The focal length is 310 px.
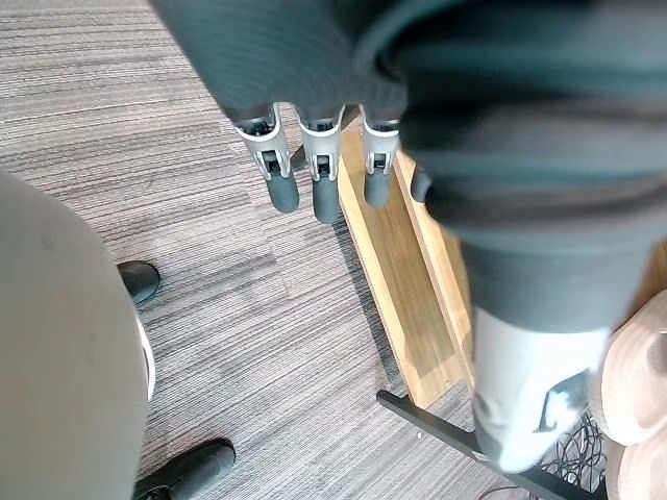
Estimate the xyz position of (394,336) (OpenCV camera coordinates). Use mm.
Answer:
(97, 146, 578)

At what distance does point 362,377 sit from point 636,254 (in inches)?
25.82

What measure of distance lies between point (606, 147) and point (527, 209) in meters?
0.014

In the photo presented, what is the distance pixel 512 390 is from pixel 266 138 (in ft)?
0.389

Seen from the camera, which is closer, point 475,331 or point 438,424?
point 475,331

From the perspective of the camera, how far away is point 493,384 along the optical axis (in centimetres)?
7.5

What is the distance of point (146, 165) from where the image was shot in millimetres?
491

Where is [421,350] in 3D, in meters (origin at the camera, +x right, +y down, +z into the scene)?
(0.151, 0.177, 0.596)

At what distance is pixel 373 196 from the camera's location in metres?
0.167

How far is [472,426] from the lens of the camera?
807 mm

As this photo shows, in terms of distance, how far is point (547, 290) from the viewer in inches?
2.31

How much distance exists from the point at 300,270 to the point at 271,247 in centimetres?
7.2

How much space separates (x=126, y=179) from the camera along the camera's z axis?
1.567 feet

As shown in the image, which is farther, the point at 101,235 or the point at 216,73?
the point at 101,235

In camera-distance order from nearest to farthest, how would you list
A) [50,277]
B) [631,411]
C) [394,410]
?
[50,277] < [631,411] < [394,410]

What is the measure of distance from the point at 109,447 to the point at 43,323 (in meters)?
0.060

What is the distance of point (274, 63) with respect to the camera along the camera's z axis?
0.069 meters

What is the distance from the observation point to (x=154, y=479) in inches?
18.30

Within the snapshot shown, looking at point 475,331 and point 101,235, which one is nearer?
point 475,331

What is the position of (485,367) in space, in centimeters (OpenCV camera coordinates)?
(3.4, 2.6, 7.6)

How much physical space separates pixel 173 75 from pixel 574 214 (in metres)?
0.633

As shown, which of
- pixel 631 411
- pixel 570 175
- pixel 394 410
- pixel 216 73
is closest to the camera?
pixel 570 175

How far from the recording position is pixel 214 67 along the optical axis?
0.231ft
